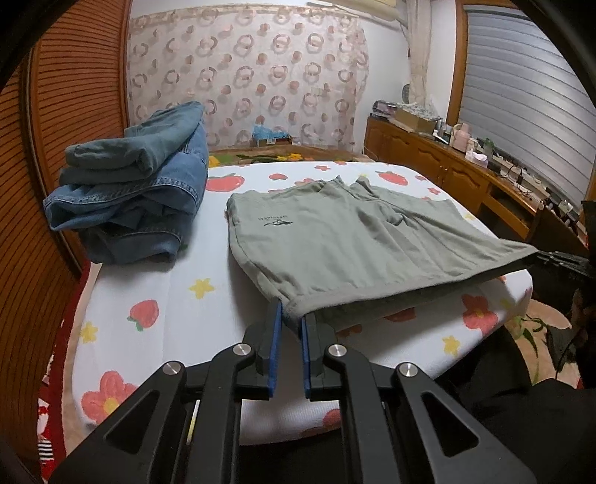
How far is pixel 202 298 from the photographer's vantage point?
200 millimetres

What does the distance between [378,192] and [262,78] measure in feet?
6.187

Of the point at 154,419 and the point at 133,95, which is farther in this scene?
the point at 133,95

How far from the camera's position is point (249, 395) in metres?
0.067

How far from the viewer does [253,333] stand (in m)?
0.091

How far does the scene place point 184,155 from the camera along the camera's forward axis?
23.1 cm

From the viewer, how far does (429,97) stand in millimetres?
1523

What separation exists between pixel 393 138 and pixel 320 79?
85.5cm

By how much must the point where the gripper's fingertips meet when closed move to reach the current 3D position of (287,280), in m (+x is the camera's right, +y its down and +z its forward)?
(-0.005, -0.009, 0.064)

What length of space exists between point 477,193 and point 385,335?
1.438m

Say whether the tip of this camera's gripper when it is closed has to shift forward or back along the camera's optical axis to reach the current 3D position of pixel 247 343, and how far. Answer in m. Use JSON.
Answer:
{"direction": "back", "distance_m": 0.051}

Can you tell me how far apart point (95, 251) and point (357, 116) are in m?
2.388

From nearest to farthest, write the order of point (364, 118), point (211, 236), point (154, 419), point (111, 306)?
point (154, 419) < point (111, 306) < point (211, 236) < point (364, 118)

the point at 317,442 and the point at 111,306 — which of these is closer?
the point at 317,442

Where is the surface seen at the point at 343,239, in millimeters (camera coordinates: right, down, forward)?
(57, -12, 255)

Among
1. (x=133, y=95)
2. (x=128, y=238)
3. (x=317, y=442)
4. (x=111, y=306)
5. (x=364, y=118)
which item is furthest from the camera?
(x=364, y=118)

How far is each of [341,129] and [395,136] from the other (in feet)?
1.812

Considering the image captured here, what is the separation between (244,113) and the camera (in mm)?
1764

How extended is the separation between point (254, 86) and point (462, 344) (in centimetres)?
216.2

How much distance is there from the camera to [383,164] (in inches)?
21.70

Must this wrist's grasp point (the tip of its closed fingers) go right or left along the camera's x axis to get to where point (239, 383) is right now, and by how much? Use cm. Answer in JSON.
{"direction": "left", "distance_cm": 1.7}

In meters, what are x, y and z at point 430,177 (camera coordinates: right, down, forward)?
(1.018, -0.535, 1.431)

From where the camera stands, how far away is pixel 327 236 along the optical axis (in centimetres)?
25.7

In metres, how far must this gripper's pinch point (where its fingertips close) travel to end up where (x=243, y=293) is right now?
0.091

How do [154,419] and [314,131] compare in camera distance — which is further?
[314,131]

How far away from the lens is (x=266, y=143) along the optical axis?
178.9cm

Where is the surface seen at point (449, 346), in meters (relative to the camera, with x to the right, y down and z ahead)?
(0.150, 0.093, 0.170)
